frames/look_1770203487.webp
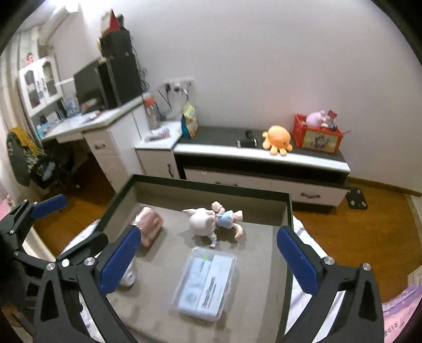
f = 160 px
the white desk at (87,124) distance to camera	80 cm
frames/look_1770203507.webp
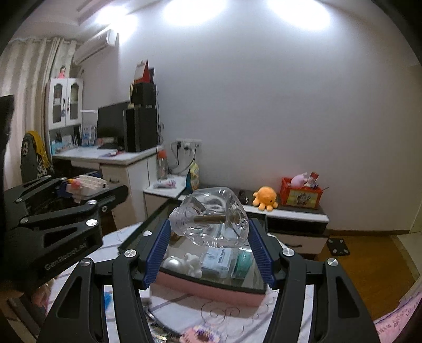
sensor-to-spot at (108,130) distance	141 cm
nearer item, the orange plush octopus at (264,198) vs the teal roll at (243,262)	The teal roll
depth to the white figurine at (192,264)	26 cm
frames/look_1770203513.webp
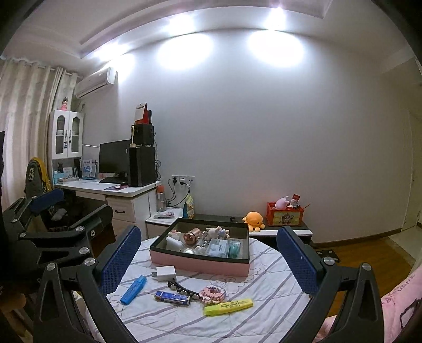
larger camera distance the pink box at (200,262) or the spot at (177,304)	The pink box at (200,262)
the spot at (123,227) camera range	124 cm
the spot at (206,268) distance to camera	38 cm
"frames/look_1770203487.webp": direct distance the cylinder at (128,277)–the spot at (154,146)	94 cm
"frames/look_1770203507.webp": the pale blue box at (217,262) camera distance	28 cm
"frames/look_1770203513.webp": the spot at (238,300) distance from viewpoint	27 cm
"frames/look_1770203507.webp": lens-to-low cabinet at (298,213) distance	103 cm
